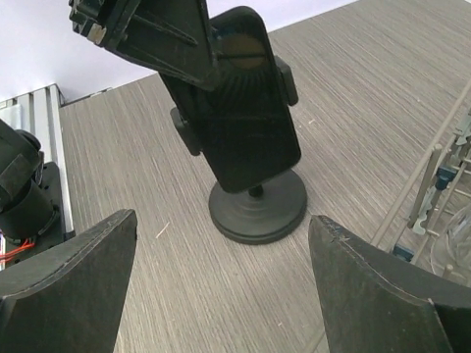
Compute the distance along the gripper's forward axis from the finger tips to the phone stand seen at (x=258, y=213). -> 15.6 centimeters.
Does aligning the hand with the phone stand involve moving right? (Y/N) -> Y.
